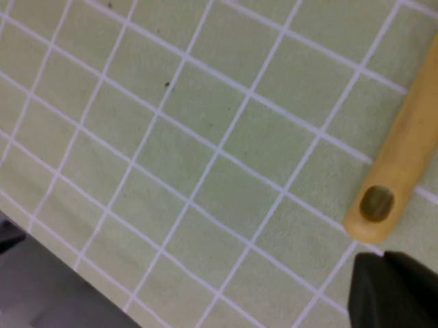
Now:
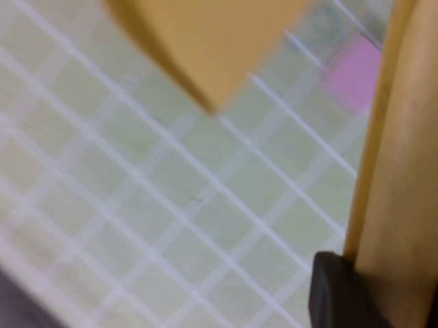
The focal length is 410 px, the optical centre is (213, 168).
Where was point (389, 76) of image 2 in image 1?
moved
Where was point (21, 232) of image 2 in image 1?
[15, 159]
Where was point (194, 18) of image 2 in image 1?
out of view
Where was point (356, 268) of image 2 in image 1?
on the gripper
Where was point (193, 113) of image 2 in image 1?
out of view
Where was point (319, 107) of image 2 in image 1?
out of view
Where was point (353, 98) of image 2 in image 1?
out of view
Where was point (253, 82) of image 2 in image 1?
out of view
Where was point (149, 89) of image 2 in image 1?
out of view
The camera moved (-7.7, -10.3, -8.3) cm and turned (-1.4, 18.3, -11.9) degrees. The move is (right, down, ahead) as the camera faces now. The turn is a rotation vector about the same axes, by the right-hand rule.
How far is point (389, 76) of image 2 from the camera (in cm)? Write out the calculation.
Match in image 1: it moved, so can't triangulate
Estimated depth ≈ 9.1 cm
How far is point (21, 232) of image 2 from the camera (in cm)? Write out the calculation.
Match in image 1: (15, 159)
Lens distortion: small
With the camera's turn undone = (15, 159) rotated by (1.4, -18.3, 11.9) degrees = (-174, 79)
Shift in x = -174 − 21 = -195 px
Pixels from centre = -174 − 213 = -387 px
Depth = (focal length × move right − pixels from centre × move ahead) / shift = (410 × (-7.7) − (-387) × (-8.3)) / (-195) = (-3157 − 3212.1) / (-195) = -6369.1 / (-195) = 32.7 cm
